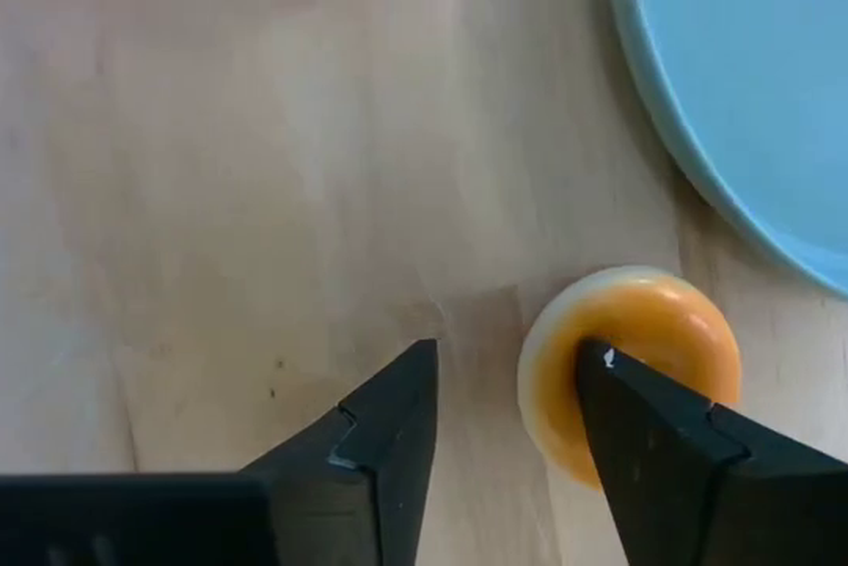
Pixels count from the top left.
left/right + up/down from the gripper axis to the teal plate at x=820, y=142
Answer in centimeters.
right: 8, then up: 4
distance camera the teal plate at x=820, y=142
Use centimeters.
13
